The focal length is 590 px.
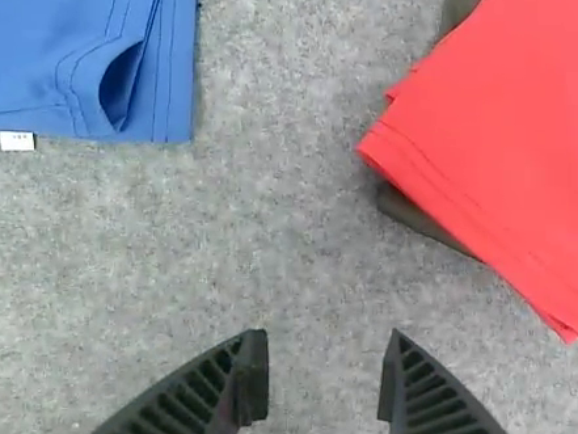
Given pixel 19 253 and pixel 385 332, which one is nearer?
pixel 19 253

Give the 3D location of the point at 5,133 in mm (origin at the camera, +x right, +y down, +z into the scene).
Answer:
(-125, -37, 269)

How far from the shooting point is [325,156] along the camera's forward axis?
297 mm

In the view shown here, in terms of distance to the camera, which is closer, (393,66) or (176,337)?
(176,337)

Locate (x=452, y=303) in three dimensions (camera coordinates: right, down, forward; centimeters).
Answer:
(8.5, 4.5, 30.3)

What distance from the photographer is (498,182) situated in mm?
280

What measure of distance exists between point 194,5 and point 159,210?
9.9 centimetres

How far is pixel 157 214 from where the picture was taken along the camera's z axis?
0.278 metres

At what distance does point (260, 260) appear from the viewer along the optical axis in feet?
0.934

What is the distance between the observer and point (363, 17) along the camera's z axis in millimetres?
309

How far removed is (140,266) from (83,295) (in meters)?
0.028

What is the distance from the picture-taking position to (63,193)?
0.888 ft

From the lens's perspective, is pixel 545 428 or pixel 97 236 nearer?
pixel 97 236

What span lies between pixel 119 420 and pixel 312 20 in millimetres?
248

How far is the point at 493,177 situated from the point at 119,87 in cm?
17.8

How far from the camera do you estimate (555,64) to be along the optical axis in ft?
0.942

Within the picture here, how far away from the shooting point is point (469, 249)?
0.283m

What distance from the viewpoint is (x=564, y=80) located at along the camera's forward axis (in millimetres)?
287

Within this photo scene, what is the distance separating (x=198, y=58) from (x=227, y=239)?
3.44 inches

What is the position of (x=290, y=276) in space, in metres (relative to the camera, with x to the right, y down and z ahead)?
(0.001, 0.029, 0.287)

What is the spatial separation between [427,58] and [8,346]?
231 mm
